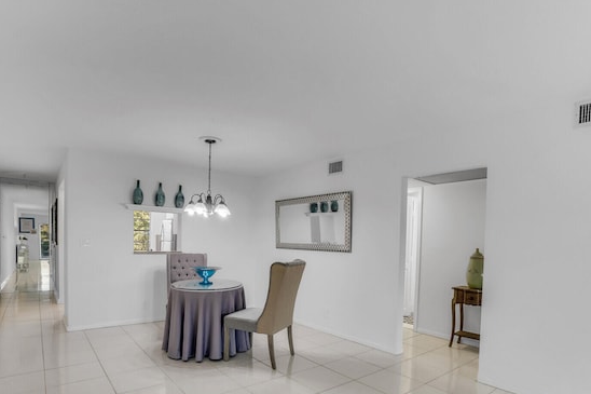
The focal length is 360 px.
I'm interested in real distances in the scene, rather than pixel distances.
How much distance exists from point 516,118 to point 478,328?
2621mm

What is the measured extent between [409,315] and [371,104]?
417 centimetres

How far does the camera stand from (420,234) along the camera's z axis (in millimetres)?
5051

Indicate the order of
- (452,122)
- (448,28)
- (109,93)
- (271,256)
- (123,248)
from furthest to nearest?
(271,256) > (123,248) > (452,122) > (109,93) > (448,28)

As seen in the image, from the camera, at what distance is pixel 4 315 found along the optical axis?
524 cm

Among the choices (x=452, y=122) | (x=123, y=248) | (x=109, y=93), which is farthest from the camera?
(x=123, y=248)

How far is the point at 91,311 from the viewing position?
4.68m

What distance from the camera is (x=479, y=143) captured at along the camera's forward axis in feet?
11.0

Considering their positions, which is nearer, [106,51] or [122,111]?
[106,51]

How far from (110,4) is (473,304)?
4.25 meters

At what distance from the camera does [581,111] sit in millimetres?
2732

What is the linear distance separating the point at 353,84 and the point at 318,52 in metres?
0.54

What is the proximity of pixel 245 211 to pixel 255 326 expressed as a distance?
3.04 metres

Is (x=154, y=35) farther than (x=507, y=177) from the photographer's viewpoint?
No

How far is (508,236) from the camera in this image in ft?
10.2

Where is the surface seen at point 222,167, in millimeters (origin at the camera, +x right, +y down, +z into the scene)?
(-1176, -468, 5739)

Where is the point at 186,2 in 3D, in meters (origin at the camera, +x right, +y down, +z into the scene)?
(-0.50, -0.88, 1.63)

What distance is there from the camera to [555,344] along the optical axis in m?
2.80

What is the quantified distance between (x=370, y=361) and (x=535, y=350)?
4.95 feet

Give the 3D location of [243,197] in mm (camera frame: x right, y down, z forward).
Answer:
(-932, 2, 6324)

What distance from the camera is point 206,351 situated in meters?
3.69

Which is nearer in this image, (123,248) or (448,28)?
(448,28)

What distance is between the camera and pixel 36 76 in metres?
2.39
